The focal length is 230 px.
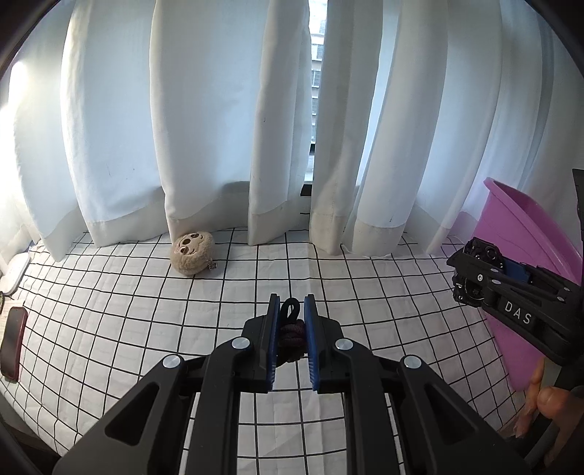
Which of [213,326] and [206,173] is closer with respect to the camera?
[213,326]

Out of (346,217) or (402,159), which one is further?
(346,217)

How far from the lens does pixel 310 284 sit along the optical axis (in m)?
0.316

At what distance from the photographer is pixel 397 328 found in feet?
0.879

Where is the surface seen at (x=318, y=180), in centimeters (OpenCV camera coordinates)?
(3.6, -8.9, 29.9)

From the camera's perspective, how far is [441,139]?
0.927 feet

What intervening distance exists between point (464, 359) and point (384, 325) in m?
0.148

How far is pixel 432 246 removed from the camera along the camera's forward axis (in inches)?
14.52

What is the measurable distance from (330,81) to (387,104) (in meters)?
0.077

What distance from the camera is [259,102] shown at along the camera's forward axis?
206 millimetres

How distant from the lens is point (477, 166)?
0.820 ft

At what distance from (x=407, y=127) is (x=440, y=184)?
0.521 feet

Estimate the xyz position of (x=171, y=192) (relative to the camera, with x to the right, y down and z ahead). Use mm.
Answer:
(-168, -73, 274)

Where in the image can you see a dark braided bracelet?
(292, 330)

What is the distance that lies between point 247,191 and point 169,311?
0.227m

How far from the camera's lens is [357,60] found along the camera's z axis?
0.186 m

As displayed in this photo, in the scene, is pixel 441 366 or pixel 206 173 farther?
pixel 206 173

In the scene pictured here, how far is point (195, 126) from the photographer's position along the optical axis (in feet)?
0.797
